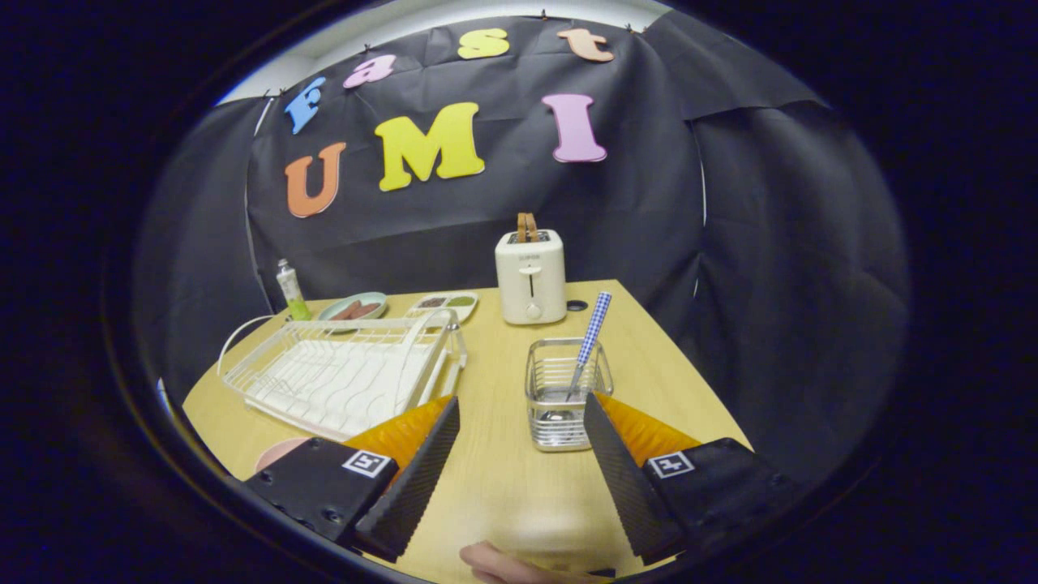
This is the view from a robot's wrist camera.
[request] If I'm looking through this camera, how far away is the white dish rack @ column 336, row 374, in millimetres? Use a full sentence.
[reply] In camera coordinates, the white dish rack @ column 336, row 374 has a depth of 323 millimetres.
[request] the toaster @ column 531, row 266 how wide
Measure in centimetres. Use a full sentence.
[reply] To grasp the toaster @ column 531, row 266, the gripper must open about 11.2 centimetres.
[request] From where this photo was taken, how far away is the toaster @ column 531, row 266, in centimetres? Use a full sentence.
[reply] Measured from the camera, the toaster @ column 531, row 266 is 41.8 centimetres away.
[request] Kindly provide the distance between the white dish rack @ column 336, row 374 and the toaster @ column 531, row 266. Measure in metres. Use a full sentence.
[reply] distance from the white dish rack @ column 336, row 374 to the toaster @ column 531, row 266 is roughly 0.386 metres
